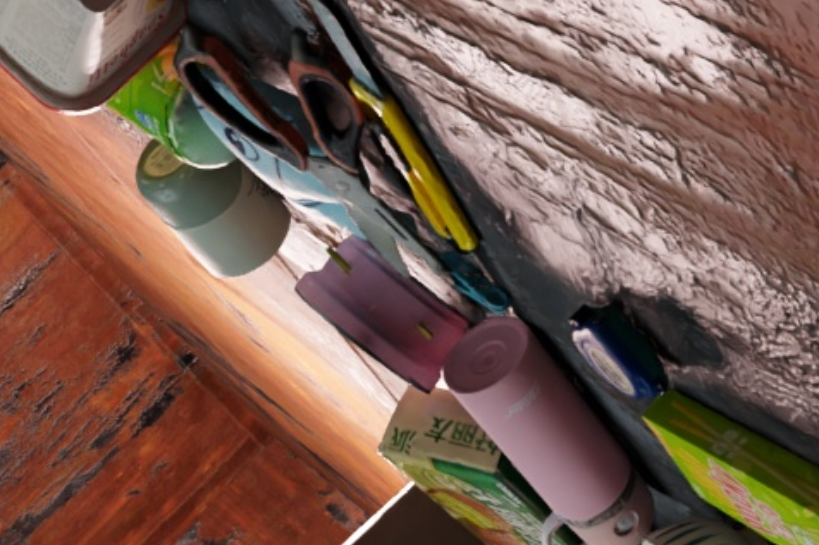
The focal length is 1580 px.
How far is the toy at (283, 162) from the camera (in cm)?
97.2
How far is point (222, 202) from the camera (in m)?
1.200
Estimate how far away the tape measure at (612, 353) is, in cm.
84.7
